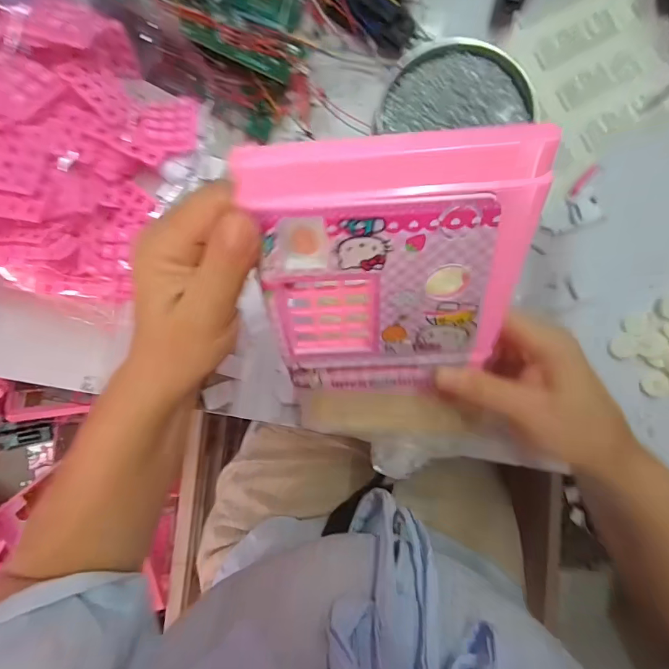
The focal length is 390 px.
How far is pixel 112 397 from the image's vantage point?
229mm

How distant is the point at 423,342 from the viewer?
0.224 meters

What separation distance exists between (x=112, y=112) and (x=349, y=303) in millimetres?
294

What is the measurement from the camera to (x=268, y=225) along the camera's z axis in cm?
16.5

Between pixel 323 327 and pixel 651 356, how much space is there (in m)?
0.311

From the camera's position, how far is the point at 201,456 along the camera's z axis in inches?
25.39

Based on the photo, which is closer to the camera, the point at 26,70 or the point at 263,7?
the point at 26,70

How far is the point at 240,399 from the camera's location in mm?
371

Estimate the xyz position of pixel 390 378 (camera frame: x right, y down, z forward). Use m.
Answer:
(0.037, 0.029, 0.259)

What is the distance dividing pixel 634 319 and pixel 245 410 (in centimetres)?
36.3

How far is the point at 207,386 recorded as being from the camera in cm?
36.9

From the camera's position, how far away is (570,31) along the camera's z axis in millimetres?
367

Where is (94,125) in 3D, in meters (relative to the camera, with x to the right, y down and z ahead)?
(-0.205, -0.178, 0.335)

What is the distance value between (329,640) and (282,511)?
0.213 m

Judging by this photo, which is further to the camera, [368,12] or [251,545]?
[251,545]

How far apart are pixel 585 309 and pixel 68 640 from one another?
44.9cm

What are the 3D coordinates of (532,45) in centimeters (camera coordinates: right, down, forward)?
(18.6, -27.2, 36.9)

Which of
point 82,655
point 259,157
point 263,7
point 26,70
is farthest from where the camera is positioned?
point 263,7

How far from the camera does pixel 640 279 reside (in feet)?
1.160

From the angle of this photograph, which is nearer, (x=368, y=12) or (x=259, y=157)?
(x=259, y=157)

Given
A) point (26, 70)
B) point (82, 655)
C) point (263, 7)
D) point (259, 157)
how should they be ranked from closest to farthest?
point (259, 157) → point (82, 655) → point (26, 70) → point (263, 7)

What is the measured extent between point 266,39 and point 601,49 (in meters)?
0.308

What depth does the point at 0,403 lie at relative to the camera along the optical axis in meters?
0.571
